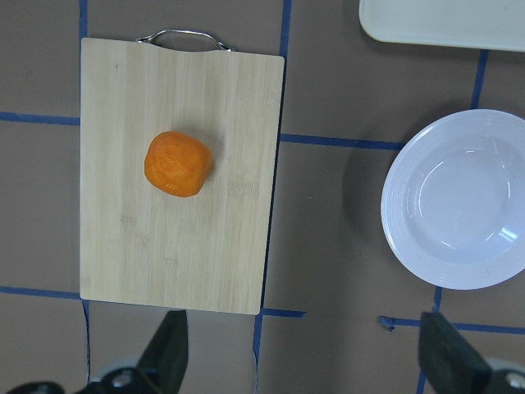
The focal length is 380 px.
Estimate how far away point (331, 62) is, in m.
0.460
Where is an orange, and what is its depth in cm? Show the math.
Pixel: (176, 164)
Opposite edges: (147, 149), (206, 178)
Span in the image = √((206 − 147)² + (178 − 149)²) = 66 px
Real span ≈ 7.2 cm
Depth = focal length × real span ÷ span in the image = 380 × 7.2 ÷ 66 = 41.5 cm
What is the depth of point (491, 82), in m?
0.464
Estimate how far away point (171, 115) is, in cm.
47.0
